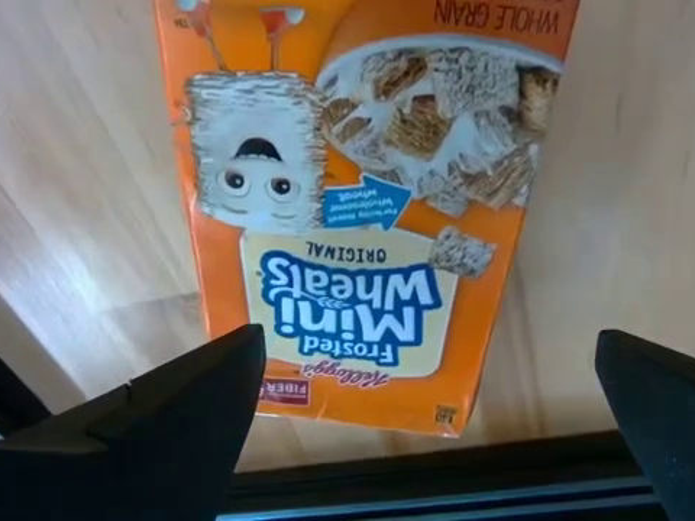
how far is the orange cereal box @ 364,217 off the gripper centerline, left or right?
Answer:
left: 0.016 meters
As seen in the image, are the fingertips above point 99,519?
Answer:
yes
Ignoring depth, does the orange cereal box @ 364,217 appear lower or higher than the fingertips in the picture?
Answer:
higher
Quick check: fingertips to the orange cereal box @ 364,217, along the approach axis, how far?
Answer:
0.006 meters
